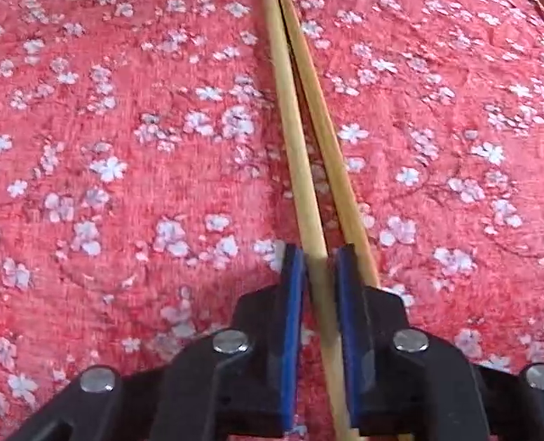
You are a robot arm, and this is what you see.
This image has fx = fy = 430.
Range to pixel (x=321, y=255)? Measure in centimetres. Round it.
Roughly 13 centimetres.
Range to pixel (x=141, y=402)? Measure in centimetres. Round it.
Roughly 8 centimetres.
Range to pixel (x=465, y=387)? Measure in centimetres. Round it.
Roughly 7 centimetres.
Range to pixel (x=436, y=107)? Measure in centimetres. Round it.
Roughly 17 centimetres.
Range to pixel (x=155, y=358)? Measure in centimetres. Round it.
Roughly 12 centimetres.
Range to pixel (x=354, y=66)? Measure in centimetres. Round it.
Roughly 18 centimetres.
